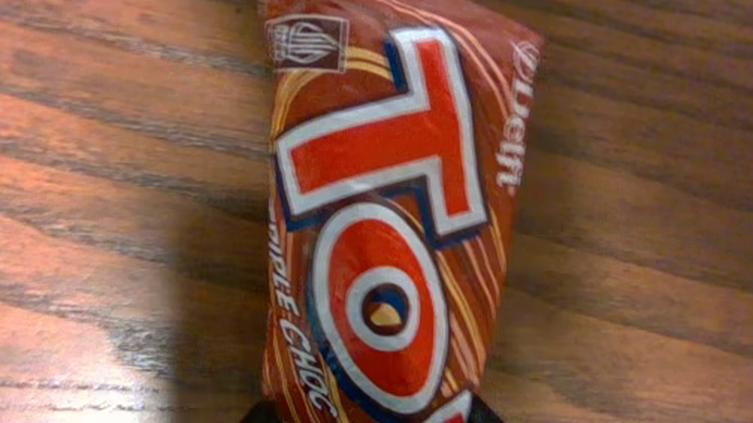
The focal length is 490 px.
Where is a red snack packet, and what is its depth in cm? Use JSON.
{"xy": [407, 70], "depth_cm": 7.2}
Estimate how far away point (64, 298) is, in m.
0.091
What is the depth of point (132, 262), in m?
0.092
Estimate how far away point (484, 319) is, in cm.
8.0
